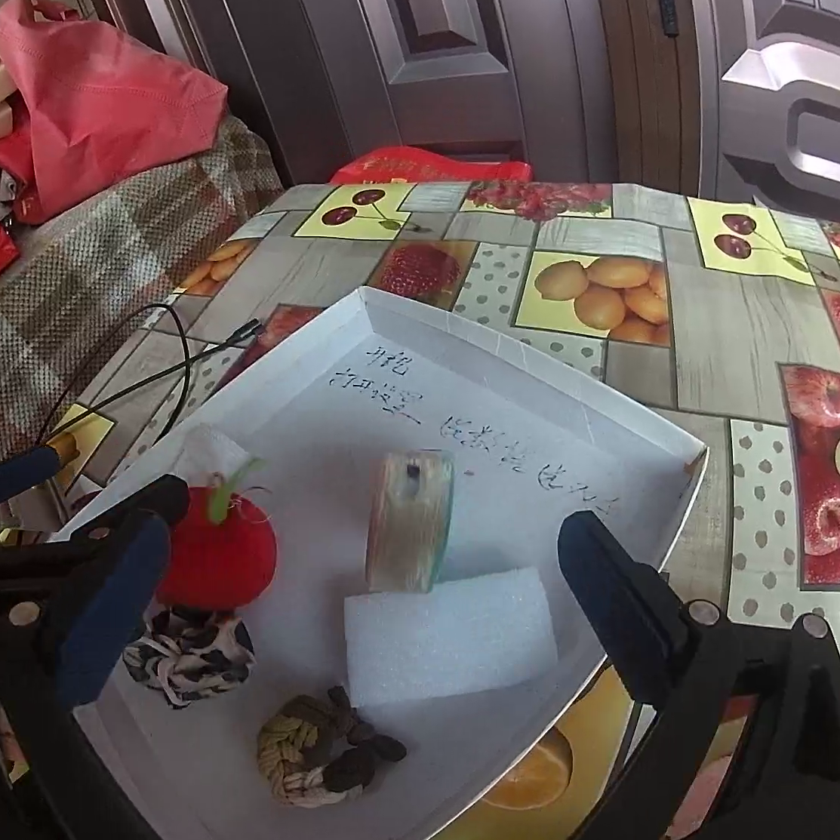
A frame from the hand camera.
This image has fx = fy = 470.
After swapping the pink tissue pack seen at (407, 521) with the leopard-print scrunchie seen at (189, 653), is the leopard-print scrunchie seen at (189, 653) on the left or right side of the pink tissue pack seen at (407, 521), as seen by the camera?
Right
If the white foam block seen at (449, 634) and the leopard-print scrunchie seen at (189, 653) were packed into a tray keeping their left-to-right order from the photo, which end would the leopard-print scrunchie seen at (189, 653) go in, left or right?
Left
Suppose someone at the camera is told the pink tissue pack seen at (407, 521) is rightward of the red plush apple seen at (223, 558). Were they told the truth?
Yes
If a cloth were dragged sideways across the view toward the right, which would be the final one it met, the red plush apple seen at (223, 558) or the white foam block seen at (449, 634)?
The white foam block
